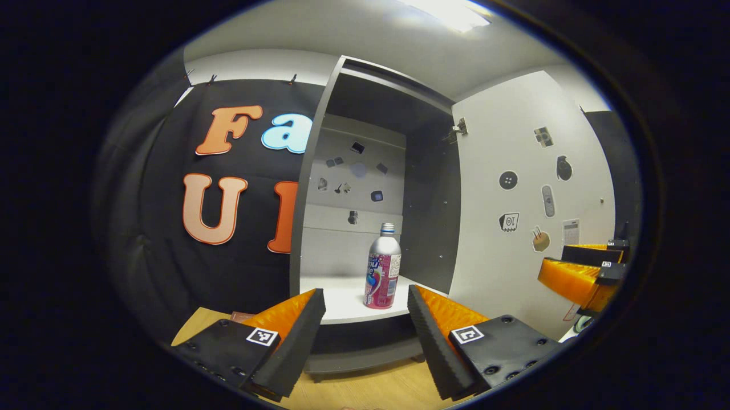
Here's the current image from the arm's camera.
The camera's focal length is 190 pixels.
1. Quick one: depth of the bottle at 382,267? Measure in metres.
0.32m
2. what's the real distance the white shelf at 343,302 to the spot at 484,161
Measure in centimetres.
46cm
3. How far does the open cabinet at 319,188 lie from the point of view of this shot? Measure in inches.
22in
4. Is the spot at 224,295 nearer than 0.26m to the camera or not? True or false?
false
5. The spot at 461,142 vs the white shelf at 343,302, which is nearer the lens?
the white shelf at 343,302
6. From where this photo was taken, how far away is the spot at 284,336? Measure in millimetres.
70mm
